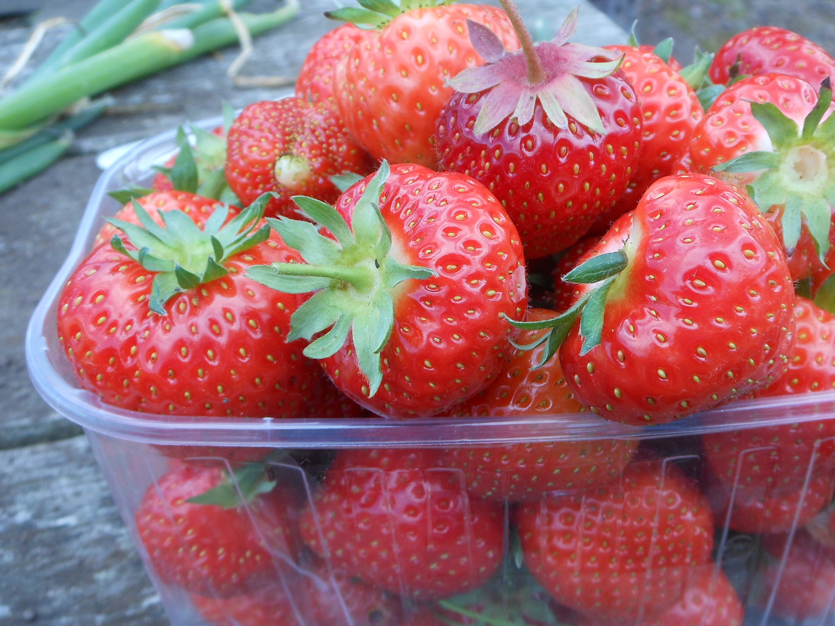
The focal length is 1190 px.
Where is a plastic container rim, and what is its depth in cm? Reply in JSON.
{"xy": [547, 423], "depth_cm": 21.5}
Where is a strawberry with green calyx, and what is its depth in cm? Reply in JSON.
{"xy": [676, 307], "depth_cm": 20.3}
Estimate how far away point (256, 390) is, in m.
0.230
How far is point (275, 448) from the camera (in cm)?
22.3
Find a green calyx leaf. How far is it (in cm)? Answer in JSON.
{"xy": [343, 277], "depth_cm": 20.7}
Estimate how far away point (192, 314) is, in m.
0.224
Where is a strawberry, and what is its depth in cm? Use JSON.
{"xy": [405, 288], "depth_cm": 20.9}
